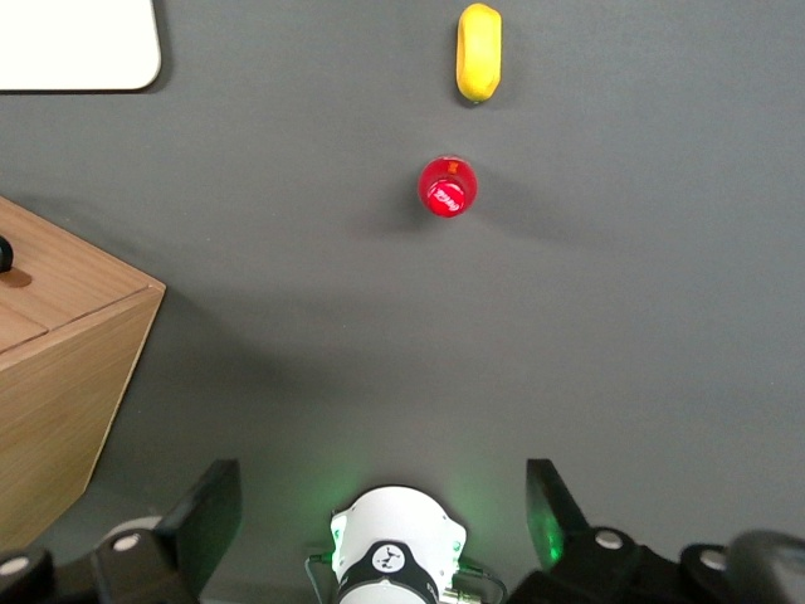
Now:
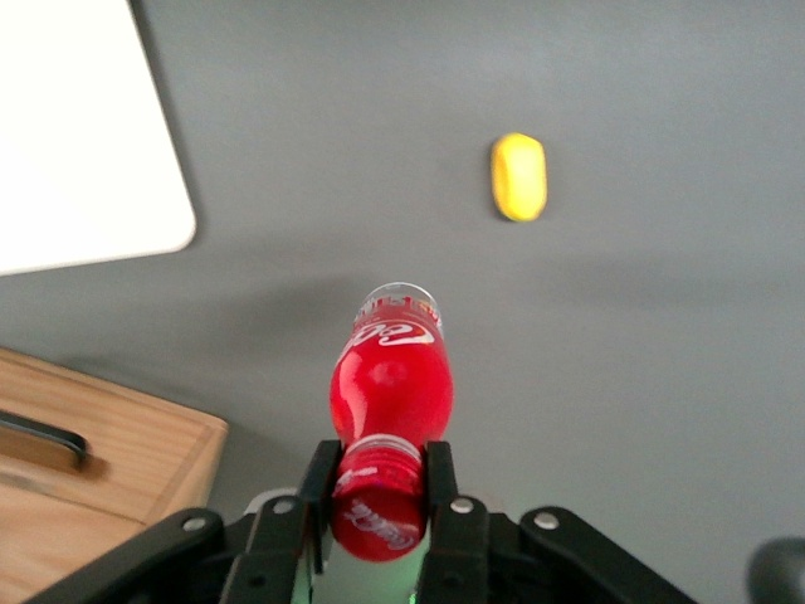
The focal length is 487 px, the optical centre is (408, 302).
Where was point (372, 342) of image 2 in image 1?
moved
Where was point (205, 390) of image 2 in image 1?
[151, 249]
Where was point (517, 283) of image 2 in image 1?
hidden
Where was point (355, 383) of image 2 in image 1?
moved
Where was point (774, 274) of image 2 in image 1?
[735, 204]
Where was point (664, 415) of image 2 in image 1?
[611, 348]
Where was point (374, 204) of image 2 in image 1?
[335, 70]
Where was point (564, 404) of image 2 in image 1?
[507, 318]
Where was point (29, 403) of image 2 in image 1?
out of view
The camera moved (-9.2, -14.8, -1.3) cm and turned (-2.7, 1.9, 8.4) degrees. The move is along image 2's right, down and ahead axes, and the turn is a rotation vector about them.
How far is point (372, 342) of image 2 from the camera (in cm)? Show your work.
In image 1: it moved, so can't triangulate
Depth ≈ 20.0 cm
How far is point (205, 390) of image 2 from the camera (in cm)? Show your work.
In image 1: (151, 249)
Lens distortion: small
Without the rotation = (151, 249) rotated by (2.7, -1.9, -8.4) degrees = (122, 265)
Shift in y = 265 - 390 = -125 px
Pixels from centre = 265 - 302 = -37 px
Depth = (focal length * move down - pixels from centre * move ahead) / shift = (487 * (-14.8) - (-37) * (-1.3)) / (-125) = (-7207.6 - 48.1) / (-125) = -7255.7 / (-125) = 58.0 cm
